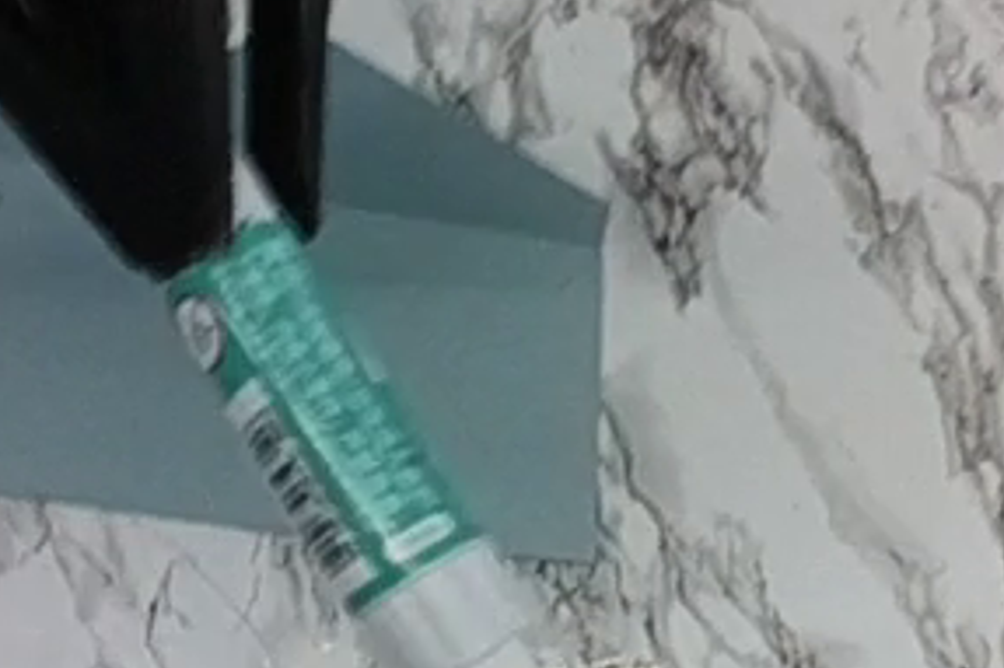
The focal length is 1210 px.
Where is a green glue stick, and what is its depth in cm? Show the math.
Pixel: (400, 550)
Edges: (212, 256), (473, 663)
Size in pixels = √((473 − 212)² + (663 − 256)²) = 483 px
Physical size ≈ 5.8 cm
Depth = focal length × physical size ÷ size in pixels = 1210 × 5.8 ÷ 483 = 14.5 cm
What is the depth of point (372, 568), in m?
0.14
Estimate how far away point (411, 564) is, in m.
0.14
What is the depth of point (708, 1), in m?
0.48
